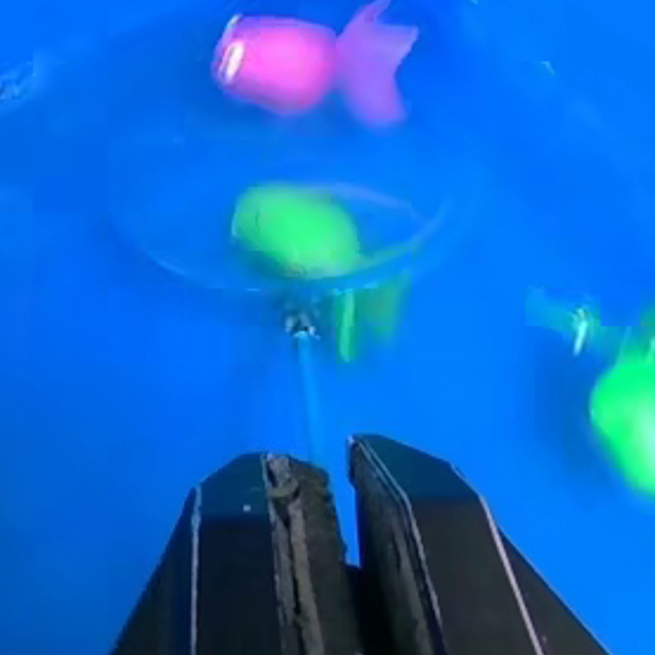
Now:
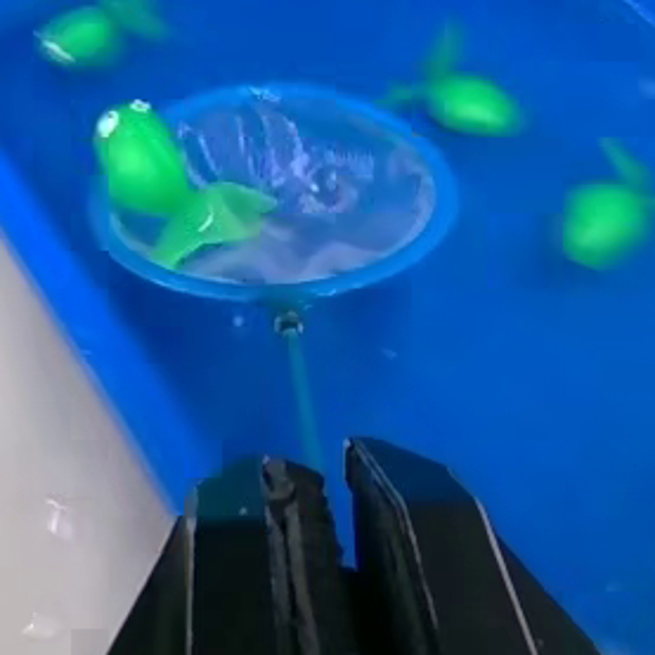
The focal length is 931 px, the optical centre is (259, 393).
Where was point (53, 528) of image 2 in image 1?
out of view
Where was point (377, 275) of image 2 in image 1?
moved
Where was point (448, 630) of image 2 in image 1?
on the gripper
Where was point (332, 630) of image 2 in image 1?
on the gripper
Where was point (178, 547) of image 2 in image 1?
on the gripper
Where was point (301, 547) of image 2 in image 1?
on the gripper
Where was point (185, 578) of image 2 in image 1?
on the gripper
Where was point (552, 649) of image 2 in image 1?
on the gripper
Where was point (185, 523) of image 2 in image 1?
on the gripper
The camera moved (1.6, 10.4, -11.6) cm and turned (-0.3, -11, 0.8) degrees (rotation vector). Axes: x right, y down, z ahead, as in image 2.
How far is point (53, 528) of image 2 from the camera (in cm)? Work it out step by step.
Match in image 1: out of view, so can't triangulate
Estimated depth: about 23.5 cm
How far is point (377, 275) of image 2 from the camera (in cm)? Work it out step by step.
Match in image 1: it moved, so can't triangulate
Estimated depth: about 19.2 cm
